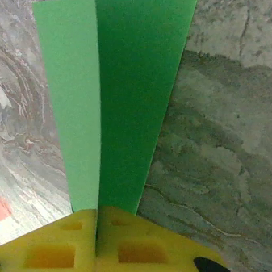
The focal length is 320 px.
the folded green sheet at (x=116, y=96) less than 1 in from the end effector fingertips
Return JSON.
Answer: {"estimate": false}
